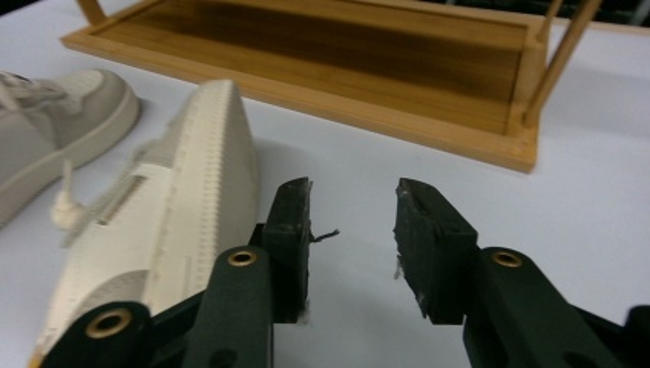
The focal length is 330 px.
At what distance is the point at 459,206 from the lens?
0.199m

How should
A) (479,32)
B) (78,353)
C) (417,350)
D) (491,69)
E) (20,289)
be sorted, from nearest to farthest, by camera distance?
(78,353)
(417,350)
(20,289)
(491,69)
(479,32)

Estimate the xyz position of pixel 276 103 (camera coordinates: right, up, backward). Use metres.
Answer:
(-0.039, 0.065, -0.272)

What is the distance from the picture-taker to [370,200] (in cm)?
20.5

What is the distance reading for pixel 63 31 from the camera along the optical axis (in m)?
0.390

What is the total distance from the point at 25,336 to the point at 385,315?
0.175 m

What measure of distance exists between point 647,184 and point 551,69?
93mm

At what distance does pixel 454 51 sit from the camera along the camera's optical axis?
0.309 meters

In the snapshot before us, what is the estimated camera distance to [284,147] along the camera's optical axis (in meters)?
0.240

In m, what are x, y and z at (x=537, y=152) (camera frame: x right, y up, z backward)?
(0.137, 0.020, -0.213)

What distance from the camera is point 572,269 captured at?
16.9cm

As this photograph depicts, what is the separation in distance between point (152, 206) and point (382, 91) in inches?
7.99

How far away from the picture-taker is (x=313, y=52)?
319mm

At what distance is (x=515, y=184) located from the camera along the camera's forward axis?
0.208m

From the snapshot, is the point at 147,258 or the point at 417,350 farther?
the point at 417,350

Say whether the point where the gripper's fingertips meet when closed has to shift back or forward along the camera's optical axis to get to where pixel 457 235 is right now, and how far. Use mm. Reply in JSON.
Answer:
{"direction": "back", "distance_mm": 41}

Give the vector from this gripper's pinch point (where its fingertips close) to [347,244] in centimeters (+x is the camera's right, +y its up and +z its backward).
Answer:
(0.4, -2.7, -7.3)

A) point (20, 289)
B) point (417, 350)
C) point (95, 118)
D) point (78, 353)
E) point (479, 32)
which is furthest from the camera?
point (479, 32)

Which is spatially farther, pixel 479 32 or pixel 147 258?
pixel 479 32

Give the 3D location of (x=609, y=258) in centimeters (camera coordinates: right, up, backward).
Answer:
(14.8, -3.9, -17.2)

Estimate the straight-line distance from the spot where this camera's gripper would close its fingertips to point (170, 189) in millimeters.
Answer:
70

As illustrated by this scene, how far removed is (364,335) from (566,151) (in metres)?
0.187

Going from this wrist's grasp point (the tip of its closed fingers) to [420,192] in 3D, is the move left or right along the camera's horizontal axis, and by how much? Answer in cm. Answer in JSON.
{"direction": "right", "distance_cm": 1.8}

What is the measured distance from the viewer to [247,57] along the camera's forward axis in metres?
0.319

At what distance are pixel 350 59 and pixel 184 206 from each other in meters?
0.234

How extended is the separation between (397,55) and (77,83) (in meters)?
0.258

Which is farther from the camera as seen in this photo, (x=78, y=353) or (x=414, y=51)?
(x=414, y=51)
